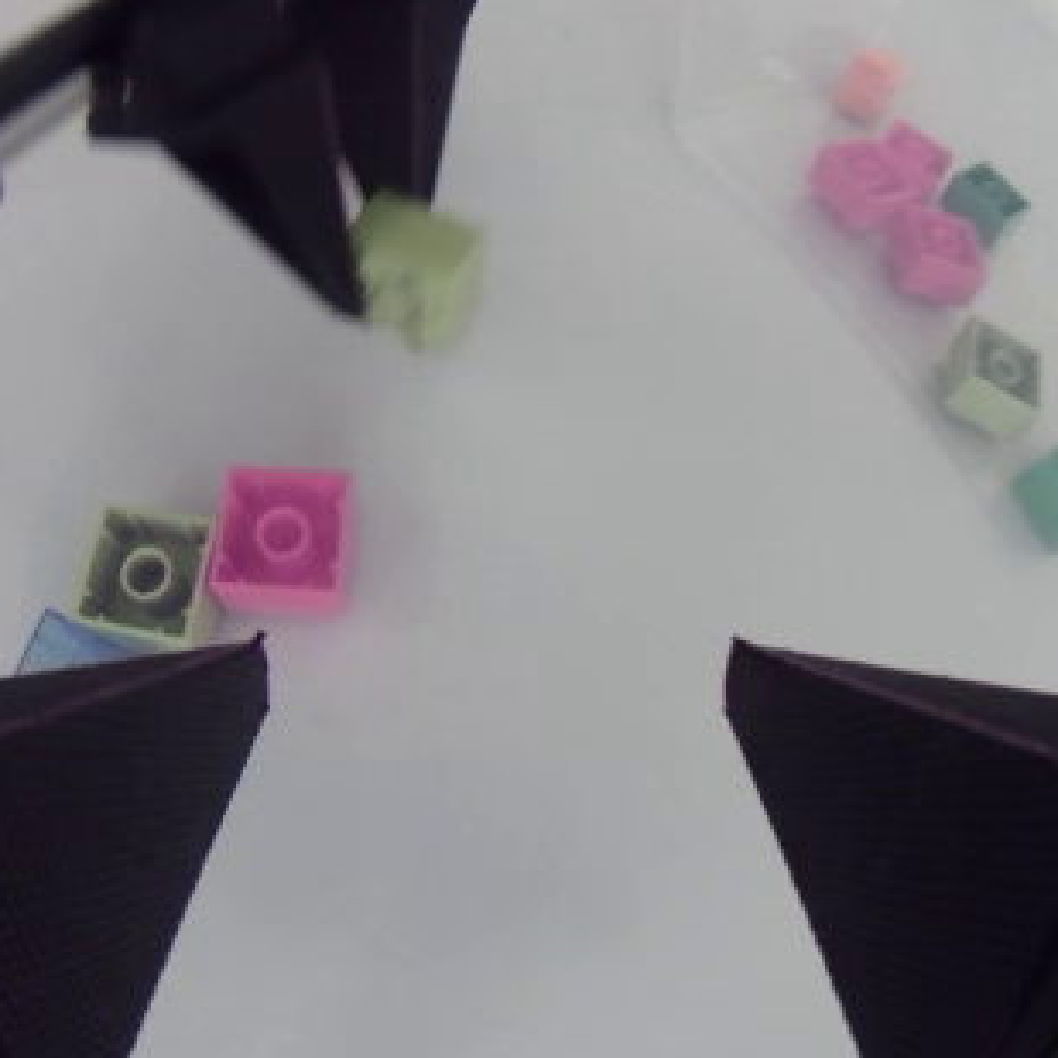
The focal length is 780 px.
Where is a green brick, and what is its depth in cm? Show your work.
Location: (419, 248)
Edges: (388, 325), (438, 213)
Size in the image = sqrt((438 - 388)^2 + (325 - 213)^2) = 123 px
Real size: about 3.1 cm
Distance from the camera = focal length * real size / size in the image = 780 * 3.1 / 123 = 19.7 cm
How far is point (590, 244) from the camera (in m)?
0.261
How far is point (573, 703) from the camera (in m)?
0.188
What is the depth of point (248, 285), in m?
0.240
